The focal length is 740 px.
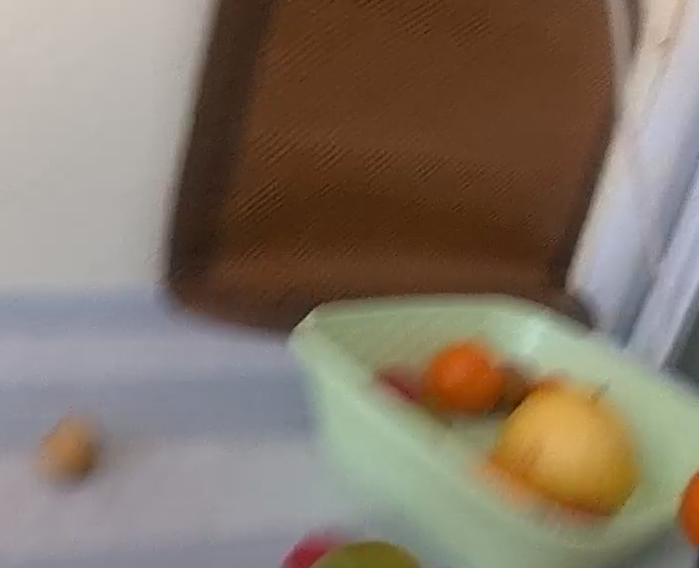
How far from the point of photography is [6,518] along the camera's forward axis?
0.776 feet

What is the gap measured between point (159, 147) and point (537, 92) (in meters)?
0.297

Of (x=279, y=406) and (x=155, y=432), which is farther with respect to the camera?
(x=279, y=406)

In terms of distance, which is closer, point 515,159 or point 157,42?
point 157,42

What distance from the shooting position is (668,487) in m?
0.336

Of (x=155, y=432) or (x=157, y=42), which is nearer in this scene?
(x=155, y=432)

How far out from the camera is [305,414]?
1.185ft

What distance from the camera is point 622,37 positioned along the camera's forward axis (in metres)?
0.586

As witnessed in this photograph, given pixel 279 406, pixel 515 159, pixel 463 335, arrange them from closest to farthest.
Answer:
pixel 279 406, pixel 463 335, pixel 515 159

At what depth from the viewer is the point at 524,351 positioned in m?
0.408

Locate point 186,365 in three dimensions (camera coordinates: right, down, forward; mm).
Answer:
(-87, 42, 383)

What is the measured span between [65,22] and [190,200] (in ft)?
0.466

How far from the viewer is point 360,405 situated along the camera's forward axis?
281 mm

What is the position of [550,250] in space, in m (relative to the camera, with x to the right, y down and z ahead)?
(0.184, -0.034, 0.664)

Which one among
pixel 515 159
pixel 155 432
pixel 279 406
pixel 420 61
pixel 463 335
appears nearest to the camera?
pixel 155 432

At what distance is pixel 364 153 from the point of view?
1.681 feet

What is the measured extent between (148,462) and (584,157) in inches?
19.20

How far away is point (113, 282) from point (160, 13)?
0.179m

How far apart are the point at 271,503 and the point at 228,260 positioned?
24.5cm

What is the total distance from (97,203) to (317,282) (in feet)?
0.547

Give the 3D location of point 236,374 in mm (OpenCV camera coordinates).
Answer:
(-60, 47, 385)

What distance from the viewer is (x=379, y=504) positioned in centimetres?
29.9

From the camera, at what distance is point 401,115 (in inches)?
20.23
